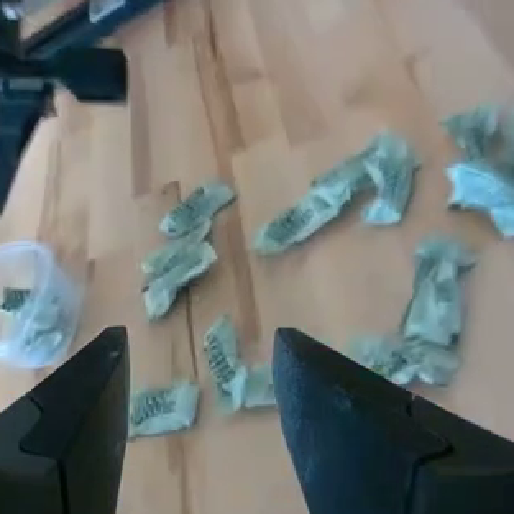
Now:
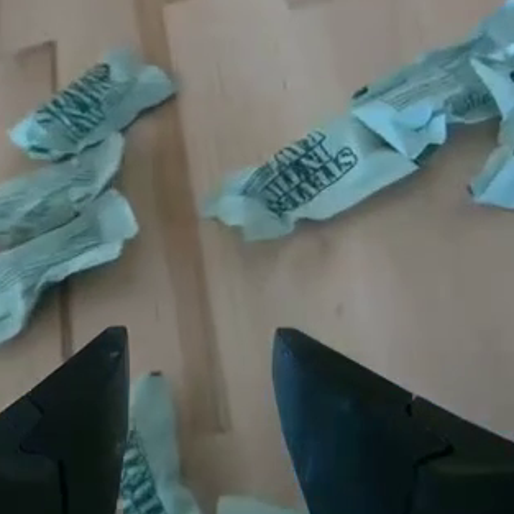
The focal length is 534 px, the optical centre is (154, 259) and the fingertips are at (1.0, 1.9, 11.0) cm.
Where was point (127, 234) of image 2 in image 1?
[212, 259]
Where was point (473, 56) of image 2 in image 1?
[364, 159]
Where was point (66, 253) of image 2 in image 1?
[186, 273]
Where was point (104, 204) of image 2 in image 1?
[201, 249]
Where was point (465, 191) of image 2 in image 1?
[361, 219]
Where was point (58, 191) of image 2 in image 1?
[181, 248]
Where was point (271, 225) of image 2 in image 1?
[274, 246]
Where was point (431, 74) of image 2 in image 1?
[347, 169]
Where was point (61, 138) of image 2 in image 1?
[182, 224]
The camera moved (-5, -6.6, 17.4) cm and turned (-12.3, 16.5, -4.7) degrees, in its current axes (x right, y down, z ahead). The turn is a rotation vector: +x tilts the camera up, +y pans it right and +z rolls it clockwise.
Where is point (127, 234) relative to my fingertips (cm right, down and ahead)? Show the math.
Same point in image 1: (212, 259)
Lens distortion: small
Corrected for the turn = (212, 259) rotated by (12.3, -16.5, 4.7) degrees = (61, 140)
Shift in y = 140 − 234 = -94 px
Pixels from centre = 140 − 259 = -119 px
Depth = (focal length × move down − pixels from centre × move ahead) / shift = (534 × (-6.6) − (-119) × 17.4) / (-94) = (-3524.4 − (-2070.6)) / (-94) = -1453.8 / (-94) = 15.5 cm
Right of the camera = (x − centre x) × depth / focal length = (127 − 154) × 15.5 / 534 = -0.8 cm
Down from the camera = (y − centre y) × depth / focal length = (234 − 259) × 15.5 / 534 = -0.7 cm
Offset = (right, down, depth) − fingertips = (-0.8, -0.7, 15.5) − (1.0, 1.9, 11.0) = (-1.8, -2.6, 4.5) cm
Would the fingertips close on that exact spot? no
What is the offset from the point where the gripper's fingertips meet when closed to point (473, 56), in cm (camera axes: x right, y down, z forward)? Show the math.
Same point in image 1: (364, 159)
Lens distortion: small
Corrected for the turn = (364, 159) rotated by (12.3, -16.5, 4.7) degrees = (219, 56)
Shift in x = 219 − 473 = -254 px
Pixels from centre = 219 − 154 = 65 px
Depth = (focal length × move right − pixels from centre × move ahead) / shift = (534 × (-5) − 65 × 17.4) / (-254) = (-2670 − 1131) / (-254) = -3801 / (-254) = 15.0 cm
Right of the camera ≈ 9.1 cm
Down from the camera ≈ -5.8 cm
Offset = (right, down, depth) − fingertips = (9.1, -5.8, 15.0) − (1.0, 1.9, 11.0) = (8.1, -7.7, 4.0) cm
Would the fingertips close on that exact spot? no
